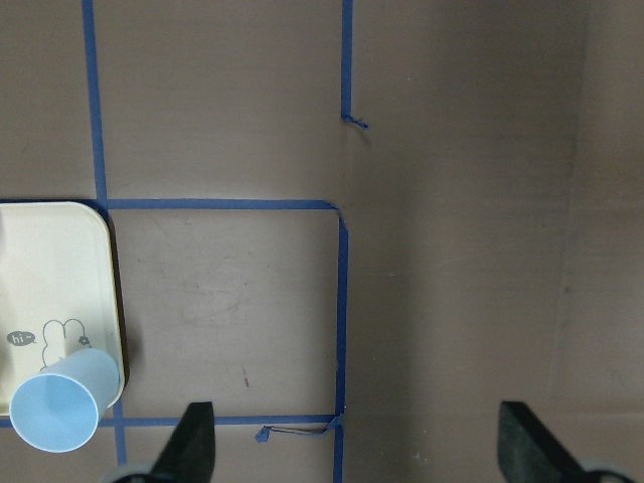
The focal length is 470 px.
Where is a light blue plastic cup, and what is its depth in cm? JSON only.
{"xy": [58, 405], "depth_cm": 46.3}
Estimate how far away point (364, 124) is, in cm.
46.2
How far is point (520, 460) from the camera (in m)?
0.13
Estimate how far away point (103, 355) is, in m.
0.48
